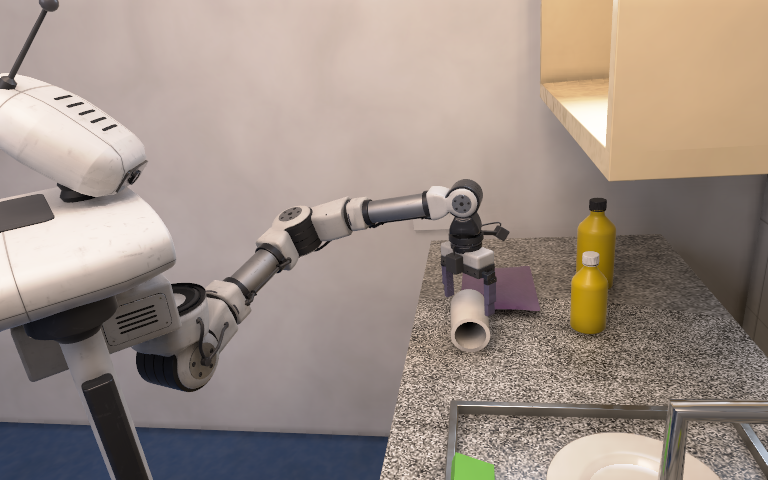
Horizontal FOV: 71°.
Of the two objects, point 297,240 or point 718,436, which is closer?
point 718,436

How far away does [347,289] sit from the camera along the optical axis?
1.981m

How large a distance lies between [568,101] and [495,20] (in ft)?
1.875

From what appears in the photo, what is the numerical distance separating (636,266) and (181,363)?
1.130 meters

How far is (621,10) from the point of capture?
633 millimetres

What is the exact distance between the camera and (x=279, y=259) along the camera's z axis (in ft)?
3.519

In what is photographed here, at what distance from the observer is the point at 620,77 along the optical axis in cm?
66.0

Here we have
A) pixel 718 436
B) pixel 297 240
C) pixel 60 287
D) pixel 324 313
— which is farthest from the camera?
pixel 324 313

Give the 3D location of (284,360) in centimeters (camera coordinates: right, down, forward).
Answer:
(-39.6, 48.0, 214.7)

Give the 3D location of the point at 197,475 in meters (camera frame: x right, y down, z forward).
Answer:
(-0.729, 0.920, 2.107)

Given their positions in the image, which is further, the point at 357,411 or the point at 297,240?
the point at 357,411

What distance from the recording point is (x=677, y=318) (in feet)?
3.796

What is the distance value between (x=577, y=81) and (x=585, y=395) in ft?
2.804

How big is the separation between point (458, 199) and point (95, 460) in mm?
2065

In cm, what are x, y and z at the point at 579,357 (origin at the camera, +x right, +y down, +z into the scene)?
(38.4, 23.1, 106.0)

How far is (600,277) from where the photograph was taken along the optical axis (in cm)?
109.7

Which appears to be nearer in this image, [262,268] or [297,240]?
[262,268]

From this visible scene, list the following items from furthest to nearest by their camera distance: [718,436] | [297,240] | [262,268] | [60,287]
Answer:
1. [297,240]
2. [262,268]
3. [718,436]
4. [60,287]

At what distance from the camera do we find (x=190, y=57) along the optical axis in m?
1.754

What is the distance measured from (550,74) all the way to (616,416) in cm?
92.7

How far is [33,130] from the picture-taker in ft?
2.159

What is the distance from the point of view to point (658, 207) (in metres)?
1.691

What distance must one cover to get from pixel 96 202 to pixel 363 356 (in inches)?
57.54
